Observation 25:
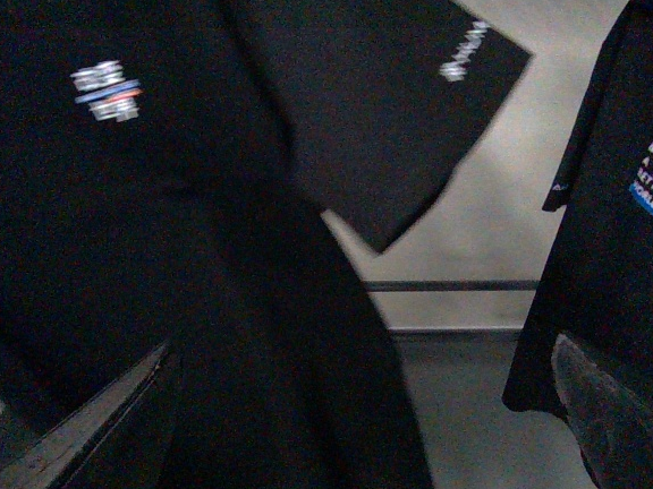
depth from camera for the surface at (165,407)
3.5 in

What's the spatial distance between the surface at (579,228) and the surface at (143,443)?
31.0 in

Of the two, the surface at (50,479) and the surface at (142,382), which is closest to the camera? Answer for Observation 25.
the surface at (50,479)

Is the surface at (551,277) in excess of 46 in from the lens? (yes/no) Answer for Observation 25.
no

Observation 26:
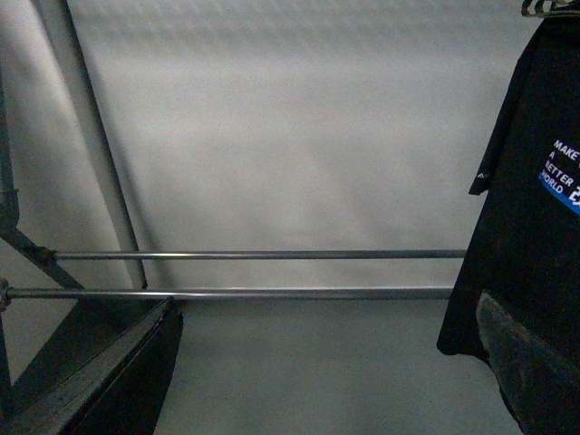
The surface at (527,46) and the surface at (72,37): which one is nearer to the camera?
the surface at (527,46)

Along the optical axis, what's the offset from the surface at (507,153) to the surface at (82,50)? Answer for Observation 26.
18.2 in

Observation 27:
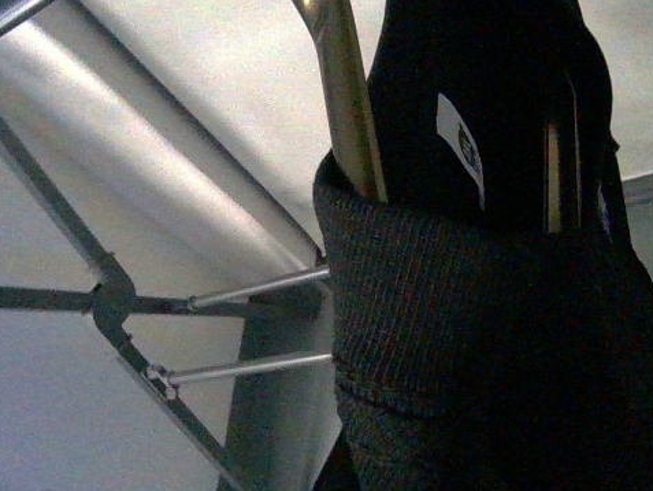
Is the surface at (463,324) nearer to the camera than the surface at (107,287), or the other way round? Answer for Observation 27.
the surface at (463,324)

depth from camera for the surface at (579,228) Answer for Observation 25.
28.7 in

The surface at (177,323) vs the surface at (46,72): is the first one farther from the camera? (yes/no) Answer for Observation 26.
no

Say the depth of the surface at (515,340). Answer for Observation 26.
3.3 in

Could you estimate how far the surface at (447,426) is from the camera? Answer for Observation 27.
2.6 in

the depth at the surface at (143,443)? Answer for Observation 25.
3.2 in

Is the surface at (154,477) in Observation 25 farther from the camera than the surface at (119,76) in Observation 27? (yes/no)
no

